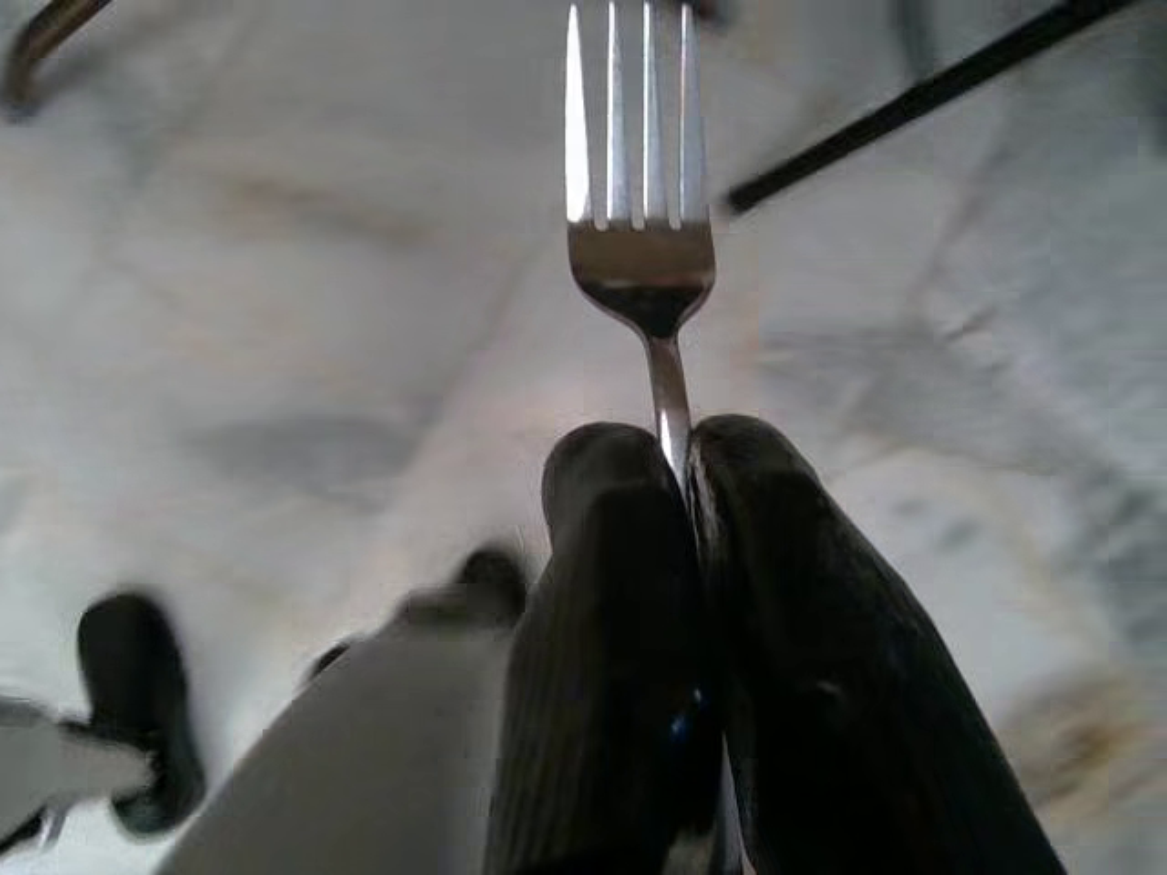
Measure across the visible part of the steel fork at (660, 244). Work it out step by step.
Actual span: about 2.3 cm
Edge pixels: (570, 249), (712, 242)
Apparent span = sqrt((712 - 570)^2 + (249 - 242)^2) = 142 px
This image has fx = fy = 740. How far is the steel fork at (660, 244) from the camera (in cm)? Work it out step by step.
Depth = focal length * actual span / apparent span = 740 * 2.3 / 142 = 12.0 cm
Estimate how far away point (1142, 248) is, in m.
0.735
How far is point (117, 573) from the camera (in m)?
0.625
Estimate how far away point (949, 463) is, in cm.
65.9
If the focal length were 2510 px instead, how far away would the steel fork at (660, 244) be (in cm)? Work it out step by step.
Depth = focal length * actual span / apparent span = 2510 * 2.3 / 142 = 40.7 cm
